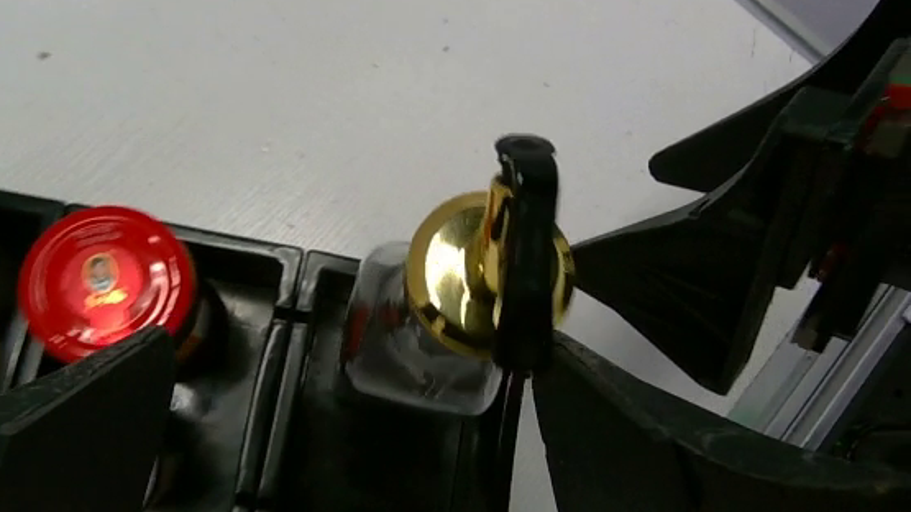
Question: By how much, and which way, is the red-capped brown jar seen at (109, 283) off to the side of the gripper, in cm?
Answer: Left 10.0 cm

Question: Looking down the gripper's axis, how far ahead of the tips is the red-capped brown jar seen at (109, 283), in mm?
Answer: 75 mm

